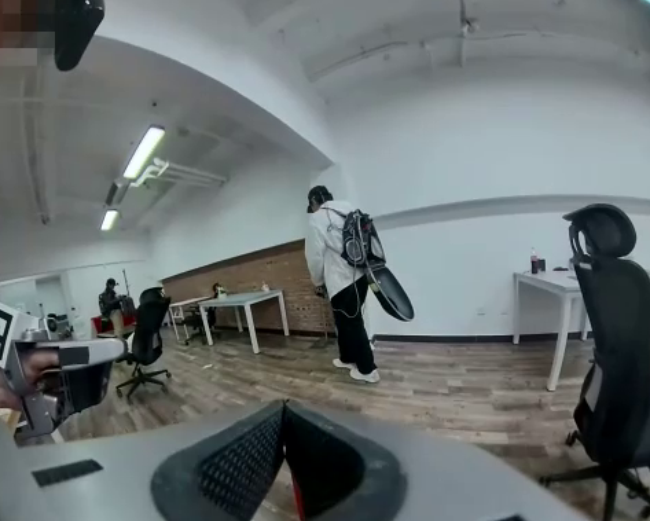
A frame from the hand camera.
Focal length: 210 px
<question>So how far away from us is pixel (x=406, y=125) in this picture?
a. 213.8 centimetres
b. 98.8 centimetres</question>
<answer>a</answer>
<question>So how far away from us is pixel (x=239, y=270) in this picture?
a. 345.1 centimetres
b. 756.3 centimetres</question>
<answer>a</answer>
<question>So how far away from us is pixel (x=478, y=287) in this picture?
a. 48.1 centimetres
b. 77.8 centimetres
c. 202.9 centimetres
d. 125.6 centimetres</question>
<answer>c</answer>
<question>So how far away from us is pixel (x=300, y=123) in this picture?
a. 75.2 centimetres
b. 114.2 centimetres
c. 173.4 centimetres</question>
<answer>c</answer>
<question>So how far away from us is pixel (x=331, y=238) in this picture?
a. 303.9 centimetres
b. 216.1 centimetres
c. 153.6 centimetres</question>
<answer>c</answer>
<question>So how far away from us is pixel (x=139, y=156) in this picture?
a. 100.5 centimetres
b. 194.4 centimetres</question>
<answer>b</answer>
